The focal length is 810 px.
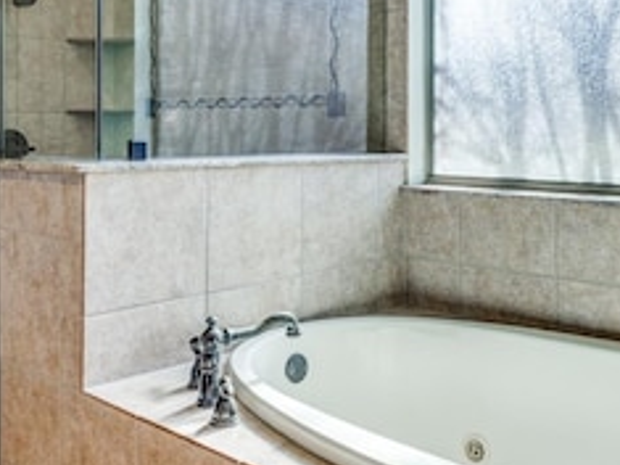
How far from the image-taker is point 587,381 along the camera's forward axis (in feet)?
6.26

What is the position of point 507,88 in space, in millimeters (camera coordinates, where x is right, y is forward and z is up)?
(585, 2303, 425)

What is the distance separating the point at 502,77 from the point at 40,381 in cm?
145

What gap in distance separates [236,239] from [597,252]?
907 millimetres

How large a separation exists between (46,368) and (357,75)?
48.4 inches

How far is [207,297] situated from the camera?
6.51ft

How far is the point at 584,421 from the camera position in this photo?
1.90 m

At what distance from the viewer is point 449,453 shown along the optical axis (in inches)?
82.1

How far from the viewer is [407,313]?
7.57ft

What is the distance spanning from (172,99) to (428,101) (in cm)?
87

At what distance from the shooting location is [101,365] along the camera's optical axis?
1.79m

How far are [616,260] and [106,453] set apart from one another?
124 cm

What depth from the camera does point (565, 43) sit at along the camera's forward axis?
2145 millimetres

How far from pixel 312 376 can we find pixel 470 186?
0.77 metres

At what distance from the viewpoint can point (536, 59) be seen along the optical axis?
7.28ft

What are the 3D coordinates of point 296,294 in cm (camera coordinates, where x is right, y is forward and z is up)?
(-3, 221, -15)

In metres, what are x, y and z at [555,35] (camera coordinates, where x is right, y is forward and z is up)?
(0.69, 2.17, 0.55)

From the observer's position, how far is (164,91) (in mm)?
1972
